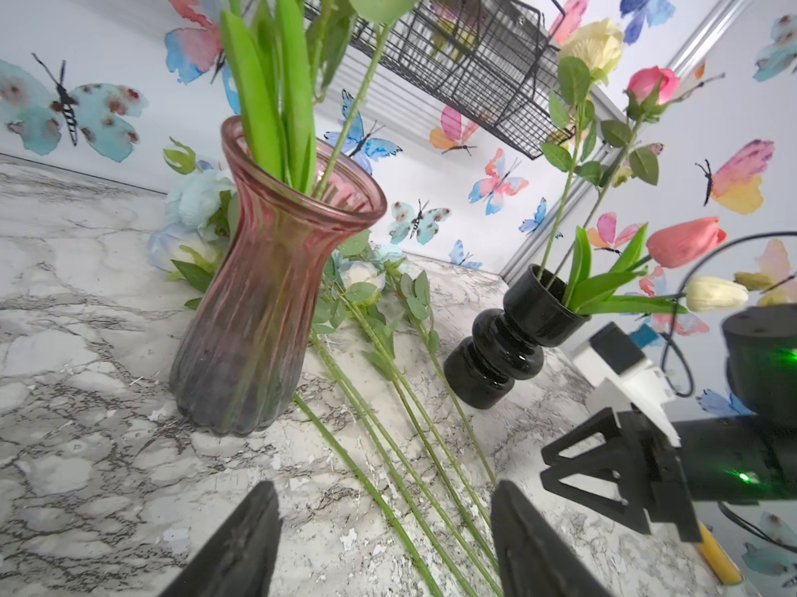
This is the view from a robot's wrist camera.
1. For my lab report, what is the width of the flower @ 685,241 in cm? A rough figure will do. Digits only.
3
2. In three-dimensional space, how far apart are the flower @ 685,241 and the stem @ 330,438 in cm? A rough figure will do. Digits only.
33
